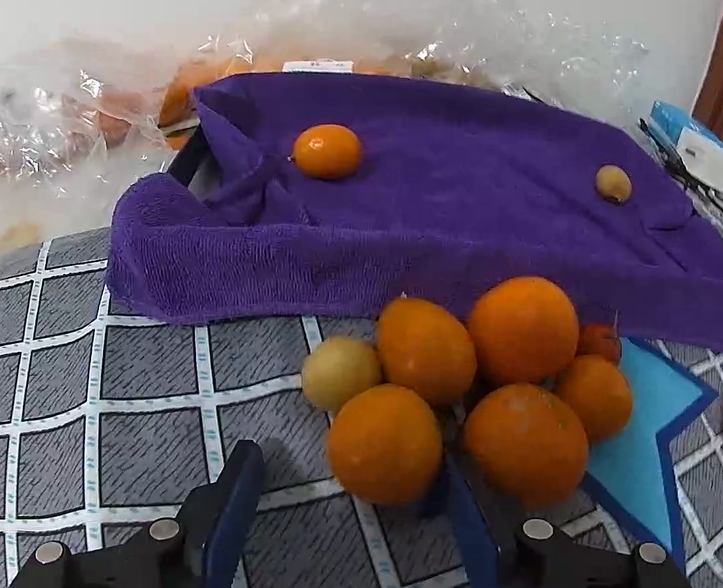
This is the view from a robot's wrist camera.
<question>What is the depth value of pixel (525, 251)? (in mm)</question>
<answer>Somewhere near 140 mm.</answer>
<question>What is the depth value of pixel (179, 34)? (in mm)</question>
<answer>Somewhere near 322 mm.</answer>
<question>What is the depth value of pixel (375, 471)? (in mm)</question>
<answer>Somewhere near 96 mm.</answer>
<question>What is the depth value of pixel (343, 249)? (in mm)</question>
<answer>Somewhere near 135 mm.</answer>
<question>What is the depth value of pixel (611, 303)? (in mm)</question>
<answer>Somewhere near 153 mm.</answer>
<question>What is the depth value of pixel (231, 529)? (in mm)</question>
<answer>Somewhere near 77 mm.</answer>
